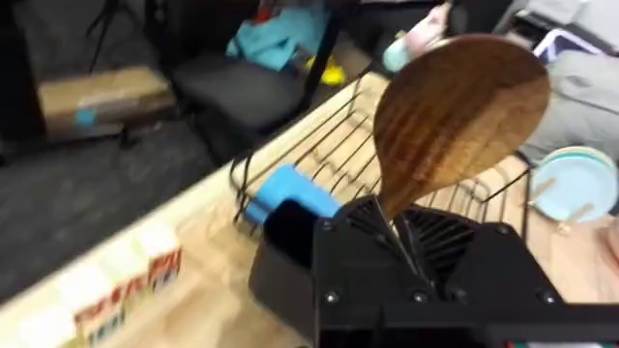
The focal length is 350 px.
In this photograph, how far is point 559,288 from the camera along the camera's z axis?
505 mm

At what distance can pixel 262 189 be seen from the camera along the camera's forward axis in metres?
0.341

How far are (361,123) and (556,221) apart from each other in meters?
0.385

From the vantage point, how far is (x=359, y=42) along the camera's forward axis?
2.115 meters

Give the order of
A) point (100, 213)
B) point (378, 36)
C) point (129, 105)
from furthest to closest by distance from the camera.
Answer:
1. point (378, 36)
2. point (129, 105)
3. point (100, 213)

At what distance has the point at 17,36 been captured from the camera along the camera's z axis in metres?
1.036

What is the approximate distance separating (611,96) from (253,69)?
49.20 inches

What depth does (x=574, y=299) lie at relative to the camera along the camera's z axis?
0.497 m

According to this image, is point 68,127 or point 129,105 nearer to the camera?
point 68,127

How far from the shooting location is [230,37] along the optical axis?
4.920 feet

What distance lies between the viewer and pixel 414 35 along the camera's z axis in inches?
23.92

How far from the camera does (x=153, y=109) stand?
1.710 m

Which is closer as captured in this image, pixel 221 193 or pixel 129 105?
pixel 221 193

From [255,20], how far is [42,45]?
3.836 ft

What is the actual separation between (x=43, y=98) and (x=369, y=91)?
1385 millimetres

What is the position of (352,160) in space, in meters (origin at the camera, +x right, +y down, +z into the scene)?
(0.073, -0.026, 0.560)

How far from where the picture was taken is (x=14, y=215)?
119.5cm

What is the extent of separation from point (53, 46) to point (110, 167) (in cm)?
92.7

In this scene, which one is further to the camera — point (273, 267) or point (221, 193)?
point (221, 193)

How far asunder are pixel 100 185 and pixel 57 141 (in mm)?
228

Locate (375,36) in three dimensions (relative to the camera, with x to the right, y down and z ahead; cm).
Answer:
(41.5, -84.9, 211.6)

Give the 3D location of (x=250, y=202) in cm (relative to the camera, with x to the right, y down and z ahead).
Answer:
(-5.7, 2.5, 35.5)

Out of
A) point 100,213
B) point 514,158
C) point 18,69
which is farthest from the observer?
point 100,213
